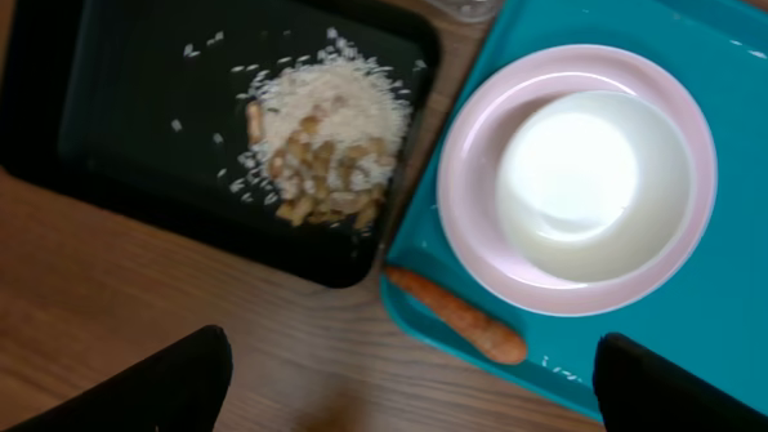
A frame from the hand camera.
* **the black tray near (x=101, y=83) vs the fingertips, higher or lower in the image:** higher
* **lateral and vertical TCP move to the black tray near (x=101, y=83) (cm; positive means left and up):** (23.0, 1.6)
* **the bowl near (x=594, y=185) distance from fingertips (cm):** 24.9
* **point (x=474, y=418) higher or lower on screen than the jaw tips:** lower
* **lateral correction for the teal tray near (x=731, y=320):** right
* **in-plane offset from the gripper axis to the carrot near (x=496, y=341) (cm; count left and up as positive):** (-6.0, -14.8)
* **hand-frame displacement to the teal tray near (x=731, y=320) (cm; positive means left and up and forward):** (-24.3, -14.9, 17.4)
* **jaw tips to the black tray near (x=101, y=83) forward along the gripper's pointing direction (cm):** 24.1
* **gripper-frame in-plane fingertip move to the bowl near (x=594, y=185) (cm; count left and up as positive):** (-13.1, -5.0)
